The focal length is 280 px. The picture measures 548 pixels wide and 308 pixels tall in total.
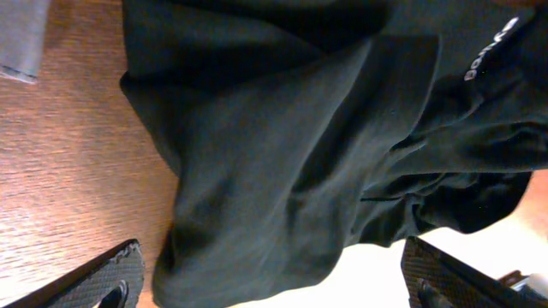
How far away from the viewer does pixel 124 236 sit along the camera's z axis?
0.167 metres

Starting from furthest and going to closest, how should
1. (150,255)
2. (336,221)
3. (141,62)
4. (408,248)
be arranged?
(336,221) → (150,255) → (141,62) → (408,248)

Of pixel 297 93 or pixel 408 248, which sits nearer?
pixel 408 248

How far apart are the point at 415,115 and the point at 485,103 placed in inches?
3.88

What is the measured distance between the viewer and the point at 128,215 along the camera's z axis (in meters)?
0.161

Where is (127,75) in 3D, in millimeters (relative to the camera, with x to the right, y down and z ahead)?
(-68, -36, 127)

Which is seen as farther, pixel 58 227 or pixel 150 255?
pixel 150 255

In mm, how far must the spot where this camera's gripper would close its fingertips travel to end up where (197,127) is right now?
66

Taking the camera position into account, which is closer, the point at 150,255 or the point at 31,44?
the point at 31,44

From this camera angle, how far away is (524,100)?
0.234 m

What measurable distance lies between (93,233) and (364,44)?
18.9 centimetres

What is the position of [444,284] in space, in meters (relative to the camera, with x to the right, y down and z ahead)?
(0.045, 0.034, 0.072)

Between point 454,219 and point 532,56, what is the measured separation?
0.161 m

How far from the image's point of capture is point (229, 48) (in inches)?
5.24

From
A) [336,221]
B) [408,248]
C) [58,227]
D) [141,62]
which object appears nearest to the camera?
[408,248]

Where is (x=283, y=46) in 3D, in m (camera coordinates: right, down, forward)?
(0.005, -0.055, 0.141)

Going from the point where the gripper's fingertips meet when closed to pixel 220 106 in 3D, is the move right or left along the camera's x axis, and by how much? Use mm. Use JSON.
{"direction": "left", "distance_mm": 24}

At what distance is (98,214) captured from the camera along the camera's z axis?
0.502 feet

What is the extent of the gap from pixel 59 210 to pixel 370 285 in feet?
1.090

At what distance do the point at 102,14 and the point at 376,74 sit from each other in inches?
5.98

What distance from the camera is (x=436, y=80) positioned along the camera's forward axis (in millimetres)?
215

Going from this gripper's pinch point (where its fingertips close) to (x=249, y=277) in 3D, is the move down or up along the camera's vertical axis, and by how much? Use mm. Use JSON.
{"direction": "down", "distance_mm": 63}

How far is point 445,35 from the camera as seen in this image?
0.192m

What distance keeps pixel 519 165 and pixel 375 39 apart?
0.196 metres

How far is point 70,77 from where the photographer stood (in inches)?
4.66

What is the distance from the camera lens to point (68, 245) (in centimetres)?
15.5

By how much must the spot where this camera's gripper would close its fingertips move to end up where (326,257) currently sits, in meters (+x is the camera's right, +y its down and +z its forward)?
(0.045, 0.055, 0.142)
